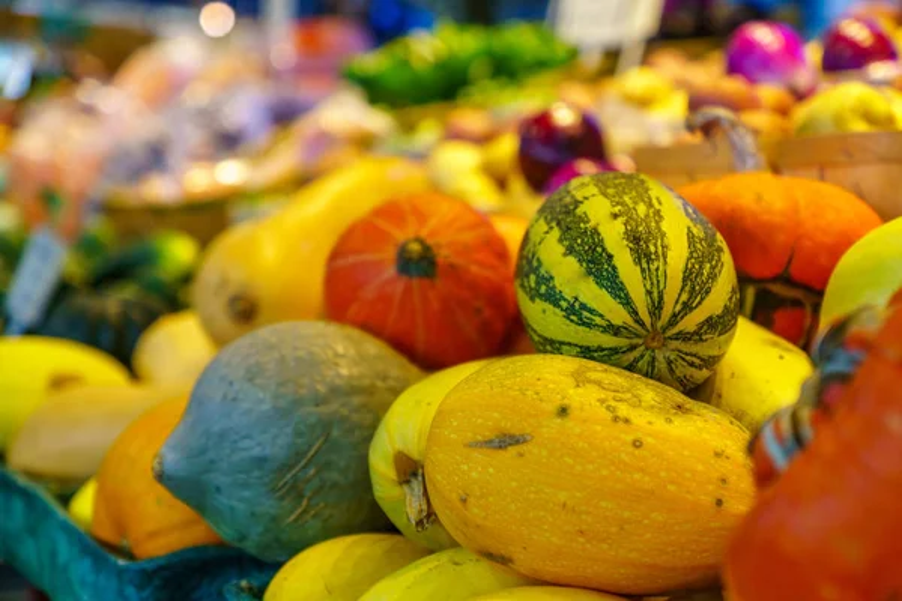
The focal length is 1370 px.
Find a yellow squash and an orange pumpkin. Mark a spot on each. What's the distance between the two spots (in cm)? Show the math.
Yellow squash: at (588, 475), depth ≈ 74.2 cm
Orange pumpkin: at (777, 230), depth ≈ 93.1 cm
Offset across the image ≈ 20.5 cm
Depth offset = 93.1 − 74.2 = 18.9 cm
Distance = √(offset across the image² + depth offset²) = √(20.5² + 18.9²) = 27.9 cm
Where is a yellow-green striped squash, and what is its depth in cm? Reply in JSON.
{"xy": [629, 280], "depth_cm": 83.2}
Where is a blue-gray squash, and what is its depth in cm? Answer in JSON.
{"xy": [286, 436], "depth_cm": 91.7}
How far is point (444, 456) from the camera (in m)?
0.78
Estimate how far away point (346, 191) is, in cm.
132.0
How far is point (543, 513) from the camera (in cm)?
74.3
